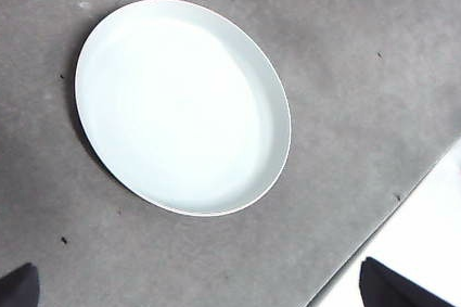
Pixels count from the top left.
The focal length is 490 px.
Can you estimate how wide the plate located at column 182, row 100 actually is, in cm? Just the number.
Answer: 18.7
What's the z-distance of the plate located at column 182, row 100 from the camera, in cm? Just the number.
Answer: 40.9
